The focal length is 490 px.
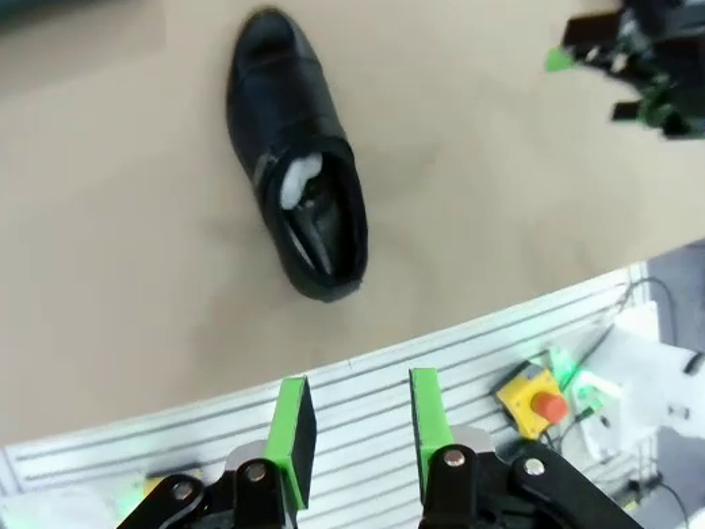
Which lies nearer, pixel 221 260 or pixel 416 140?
pixel 221 260

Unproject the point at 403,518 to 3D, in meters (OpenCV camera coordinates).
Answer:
(0.074, 0.366, 0.641)

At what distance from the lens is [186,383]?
431mm

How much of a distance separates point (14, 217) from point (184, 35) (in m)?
0.236

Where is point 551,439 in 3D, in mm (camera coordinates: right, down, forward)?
(295, 259, 658)

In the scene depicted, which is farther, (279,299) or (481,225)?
(481,225)

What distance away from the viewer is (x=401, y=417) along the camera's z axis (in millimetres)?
629

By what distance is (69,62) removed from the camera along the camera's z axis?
38.8cm

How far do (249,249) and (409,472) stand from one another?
0.400m

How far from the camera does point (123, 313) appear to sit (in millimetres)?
414

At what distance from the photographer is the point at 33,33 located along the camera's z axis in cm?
37.4

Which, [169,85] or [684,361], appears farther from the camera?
[684,361]

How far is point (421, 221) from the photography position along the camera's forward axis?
0.484 m

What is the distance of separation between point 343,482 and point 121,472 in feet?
0.964

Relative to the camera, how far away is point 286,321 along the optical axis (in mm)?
453

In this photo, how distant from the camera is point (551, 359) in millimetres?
674

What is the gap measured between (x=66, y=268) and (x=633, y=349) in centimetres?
72.6

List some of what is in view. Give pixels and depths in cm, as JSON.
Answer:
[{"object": "shoe", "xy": [294, 206], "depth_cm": 38.7}]
